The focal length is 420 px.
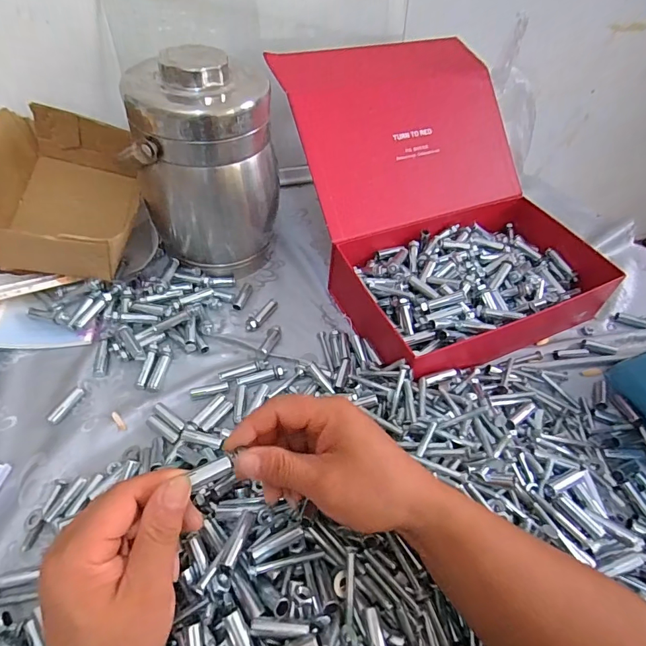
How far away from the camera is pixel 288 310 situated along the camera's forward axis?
0.52m

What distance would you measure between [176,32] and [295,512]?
0.61 metres

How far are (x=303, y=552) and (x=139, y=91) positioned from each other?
0.43m

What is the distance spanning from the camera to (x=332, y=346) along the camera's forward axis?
0.48 meters

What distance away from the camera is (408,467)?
0.901ft

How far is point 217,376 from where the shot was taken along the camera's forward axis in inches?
17.72

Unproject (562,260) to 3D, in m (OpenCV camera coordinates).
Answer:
(0.313, -0.082, 0.546)

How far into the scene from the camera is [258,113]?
0.44m

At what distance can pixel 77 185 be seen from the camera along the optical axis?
1.820ft

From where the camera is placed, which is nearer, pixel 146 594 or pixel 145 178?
pixel 146 594

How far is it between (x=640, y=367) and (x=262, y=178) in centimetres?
46.0

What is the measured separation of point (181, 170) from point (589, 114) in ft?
3.34

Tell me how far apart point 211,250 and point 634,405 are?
0.51 metres

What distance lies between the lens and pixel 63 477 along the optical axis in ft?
1.23

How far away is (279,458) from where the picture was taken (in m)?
0.27

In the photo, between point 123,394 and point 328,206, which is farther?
point 328,206

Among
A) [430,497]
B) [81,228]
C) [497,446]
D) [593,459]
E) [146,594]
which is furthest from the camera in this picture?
[81,228]

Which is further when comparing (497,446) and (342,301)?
(342,301)

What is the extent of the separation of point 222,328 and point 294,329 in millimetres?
86

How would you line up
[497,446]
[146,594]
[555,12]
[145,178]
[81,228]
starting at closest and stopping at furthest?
[146,594], [497,446], [145,178], [81,228], [555,12]

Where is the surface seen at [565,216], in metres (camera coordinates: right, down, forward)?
(0.391, -0.171, 0.674)

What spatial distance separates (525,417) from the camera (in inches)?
16.52

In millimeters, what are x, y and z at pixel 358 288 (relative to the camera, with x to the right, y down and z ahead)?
(40, -38, 467)
